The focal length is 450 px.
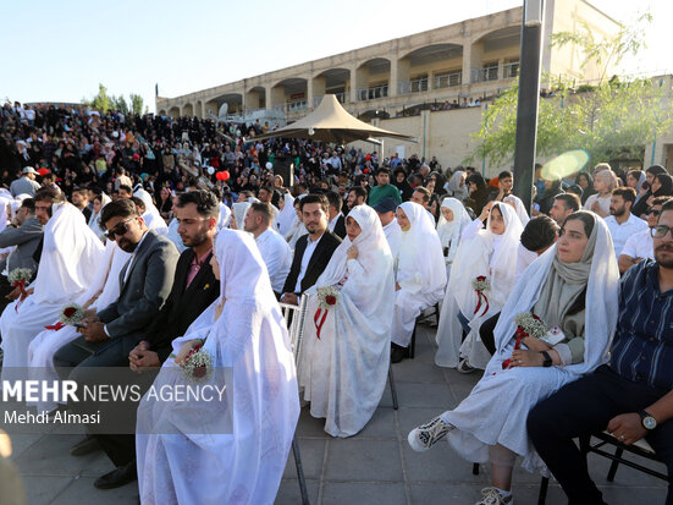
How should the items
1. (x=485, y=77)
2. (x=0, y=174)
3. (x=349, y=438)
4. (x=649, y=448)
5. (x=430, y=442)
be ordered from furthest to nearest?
(x=485, y=77)
(x=0, y=174)
(x=349, y=438)
(x=430, y=442)
(x=649, y=448)

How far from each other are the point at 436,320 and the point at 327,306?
301 centimetres

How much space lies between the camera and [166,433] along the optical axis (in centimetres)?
227

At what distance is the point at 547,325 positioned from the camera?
288cm

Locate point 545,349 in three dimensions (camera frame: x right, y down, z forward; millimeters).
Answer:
(1248, 576, 2691)

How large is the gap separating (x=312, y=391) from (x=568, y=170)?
50.7 feet

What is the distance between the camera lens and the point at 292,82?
41259 millimetres

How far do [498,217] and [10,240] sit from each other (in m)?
5.09

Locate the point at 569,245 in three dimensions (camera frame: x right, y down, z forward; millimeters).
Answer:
(1428, -45, 2754)

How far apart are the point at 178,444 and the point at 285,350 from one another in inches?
27.7

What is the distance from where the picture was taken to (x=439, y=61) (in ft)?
110

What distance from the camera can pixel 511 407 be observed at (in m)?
2.48

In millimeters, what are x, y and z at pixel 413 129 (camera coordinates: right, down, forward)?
(4293, -6872, 25162)

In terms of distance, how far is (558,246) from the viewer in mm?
2822

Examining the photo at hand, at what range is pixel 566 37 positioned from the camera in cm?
1668

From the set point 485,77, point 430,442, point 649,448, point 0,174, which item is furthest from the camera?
point 485,77

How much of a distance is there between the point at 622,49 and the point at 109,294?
57.7 feet

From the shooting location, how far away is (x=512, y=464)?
254 centimetres

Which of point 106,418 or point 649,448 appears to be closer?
point 649,448

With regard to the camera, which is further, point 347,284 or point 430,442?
point 347,284

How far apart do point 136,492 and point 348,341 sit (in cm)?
171

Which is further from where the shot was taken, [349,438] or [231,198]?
[231,198]

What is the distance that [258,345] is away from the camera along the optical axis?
7.90 ft
